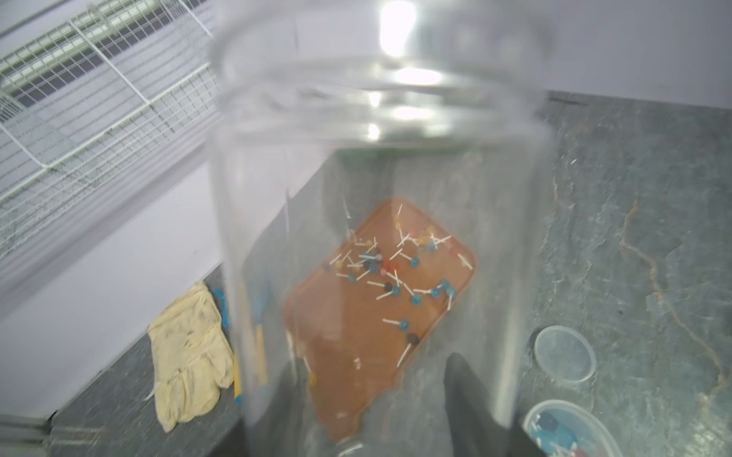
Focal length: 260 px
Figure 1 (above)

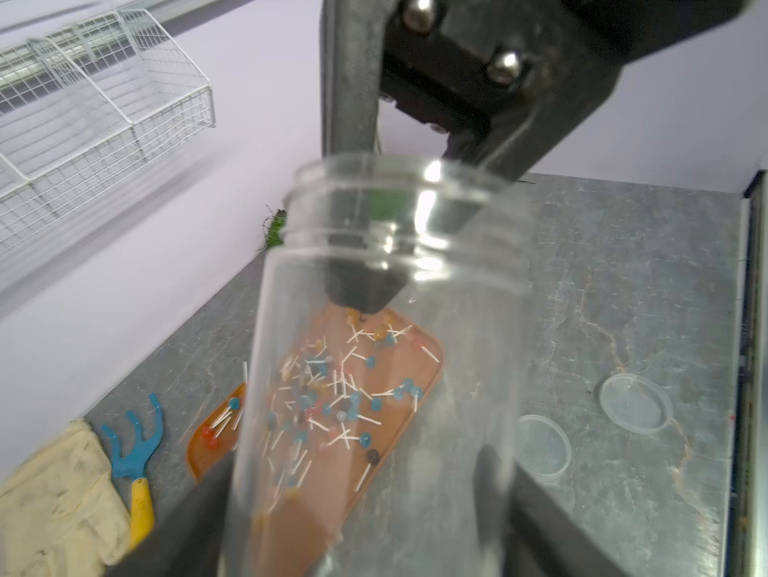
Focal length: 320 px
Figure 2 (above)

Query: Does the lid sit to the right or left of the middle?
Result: Right.
